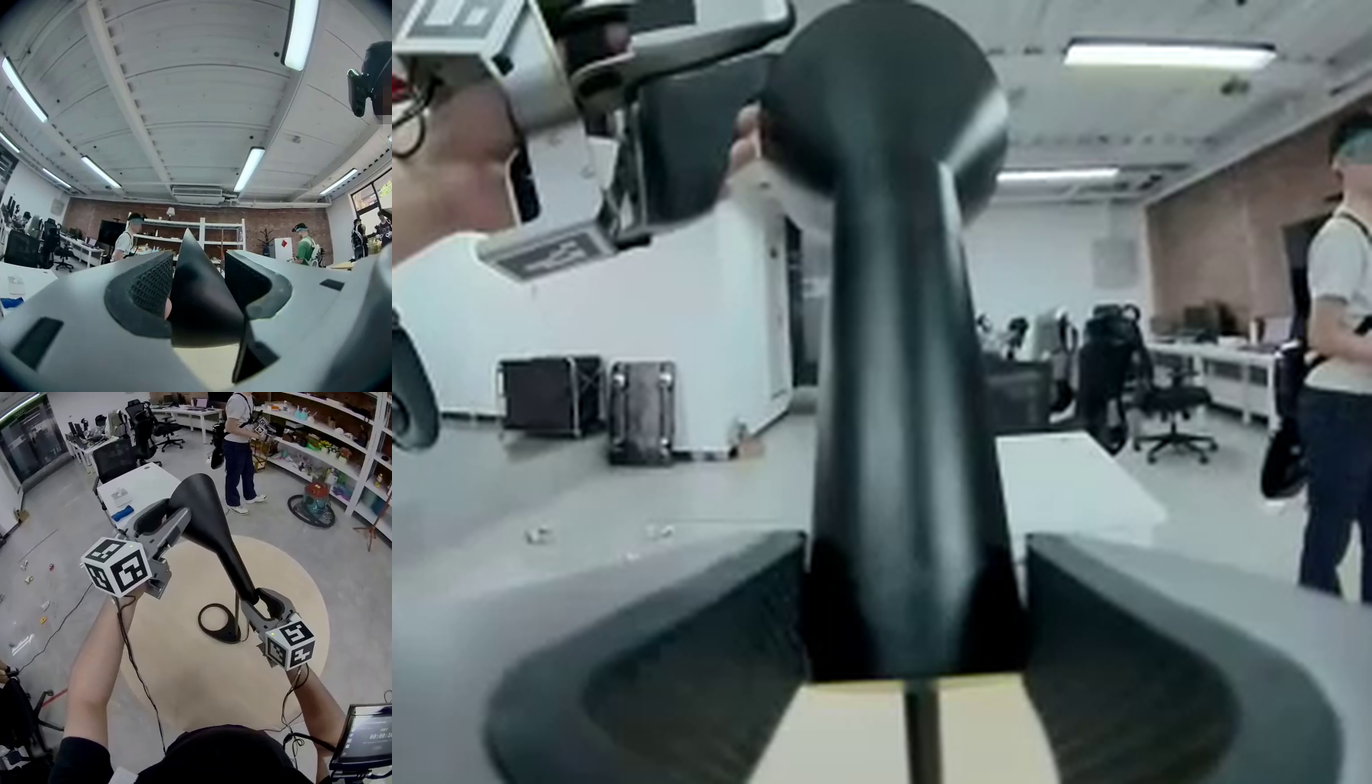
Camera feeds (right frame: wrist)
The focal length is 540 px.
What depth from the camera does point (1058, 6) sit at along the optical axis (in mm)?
2259

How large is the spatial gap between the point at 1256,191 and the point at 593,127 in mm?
4933

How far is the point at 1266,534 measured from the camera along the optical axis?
2243 mm

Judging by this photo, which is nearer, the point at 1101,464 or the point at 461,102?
the point at 461,102

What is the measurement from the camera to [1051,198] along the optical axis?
4.55m

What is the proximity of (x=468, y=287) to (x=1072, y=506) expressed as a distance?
5419 millimetres

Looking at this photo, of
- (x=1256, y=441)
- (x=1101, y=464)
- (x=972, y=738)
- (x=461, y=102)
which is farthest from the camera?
(x=1256, y=441)

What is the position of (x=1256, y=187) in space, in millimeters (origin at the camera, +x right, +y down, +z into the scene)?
(3096, -1570, 3653)

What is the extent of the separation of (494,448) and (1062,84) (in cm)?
529.3

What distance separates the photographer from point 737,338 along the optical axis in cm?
485.4

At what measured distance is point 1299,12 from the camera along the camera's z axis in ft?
6.44

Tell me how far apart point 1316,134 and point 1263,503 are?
259.7cm

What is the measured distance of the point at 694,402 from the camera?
4.51m

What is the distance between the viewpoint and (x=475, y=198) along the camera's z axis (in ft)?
0.64

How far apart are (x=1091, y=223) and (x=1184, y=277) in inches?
48.12

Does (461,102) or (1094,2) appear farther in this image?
(1094,2)

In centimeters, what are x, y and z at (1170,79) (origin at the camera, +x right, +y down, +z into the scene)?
(201.9, -210.0, 304.2)

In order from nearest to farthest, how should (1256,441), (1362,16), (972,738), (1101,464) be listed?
(972,738) < (1101,464) < (1362,16) < (1256,441)

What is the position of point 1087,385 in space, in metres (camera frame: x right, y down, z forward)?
(1.121, -0.015, 2.859)

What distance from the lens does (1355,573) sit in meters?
1.73

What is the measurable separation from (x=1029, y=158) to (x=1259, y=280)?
2.22m

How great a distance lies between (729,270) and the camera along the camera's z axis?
4.67 meters
